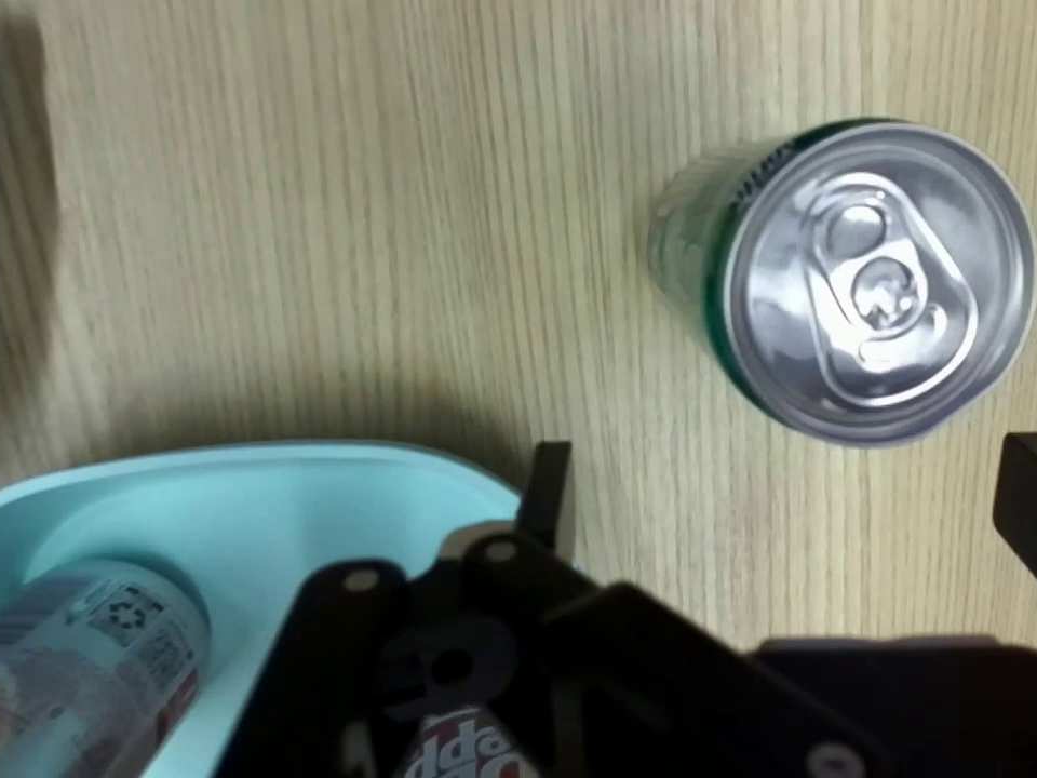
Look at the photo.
If the photo were flipped horizontally, which side would the silver lid be on, right or left?
=> left
To fix the centring error on the silver lid, should the camera be rotated right or left?
=> right
